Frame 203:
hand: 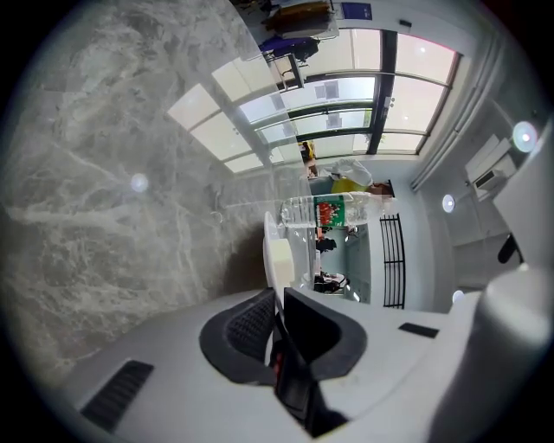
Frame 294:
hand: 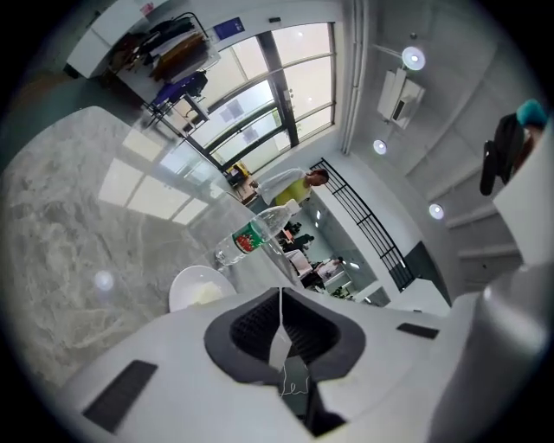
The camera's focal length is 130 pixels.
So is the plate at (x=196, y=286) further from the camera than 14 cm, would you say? Yes
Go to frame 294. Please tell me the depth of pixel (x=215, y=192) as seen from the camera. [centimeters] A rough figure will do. 55
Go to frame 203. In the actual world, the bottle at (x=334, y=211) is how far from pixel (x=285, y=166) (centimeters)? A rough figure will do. 18
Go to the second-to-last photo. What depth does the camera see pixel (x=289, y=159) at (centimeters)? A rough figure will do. 36
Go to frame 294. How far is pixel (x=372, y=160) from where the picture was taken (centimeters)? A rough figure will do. 447
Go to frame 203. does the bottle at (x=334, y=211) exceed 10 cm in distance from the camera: Yes
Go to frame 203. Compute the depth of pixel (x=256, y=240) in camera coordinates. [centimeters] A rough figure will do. 18
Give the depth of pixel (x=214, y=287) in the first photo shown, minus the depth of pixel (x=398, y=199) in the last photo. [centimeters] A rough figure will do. -390
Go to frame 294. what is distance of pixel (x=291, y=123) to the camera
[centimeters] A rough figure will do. 340
